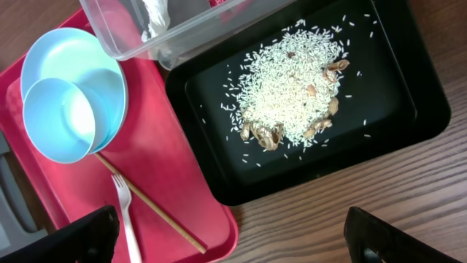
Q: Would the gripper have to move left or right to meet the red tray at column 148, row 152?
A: left
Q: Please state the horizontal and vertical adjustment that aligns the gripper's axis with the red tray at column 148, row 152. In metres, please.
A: left: 0.126 metres, down: 0.105 metres
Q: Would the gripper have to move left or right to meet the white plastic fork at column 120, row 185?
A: left
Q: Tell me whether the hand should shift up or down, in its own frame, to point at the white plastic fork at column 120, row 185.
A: down
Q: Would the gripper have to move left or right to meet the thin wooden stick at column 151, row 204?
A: left
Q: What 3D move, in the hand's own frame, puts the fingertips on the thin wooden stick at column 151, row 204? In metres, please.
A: left: 0.124 metres, down: 0.183 metres, forward: 0.211 metres
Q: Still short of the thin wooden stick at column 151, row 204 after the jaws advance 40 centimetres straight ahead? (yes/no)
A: no
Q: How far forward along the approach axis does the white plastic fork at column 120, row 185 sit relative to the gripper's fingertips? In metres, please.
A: approx. 0.225 metres
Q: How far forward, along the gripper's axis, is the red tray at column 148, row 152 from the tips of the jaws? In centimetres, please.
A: approx. 23.6 centimetres
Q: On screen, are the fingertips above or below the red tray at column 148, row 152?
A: below
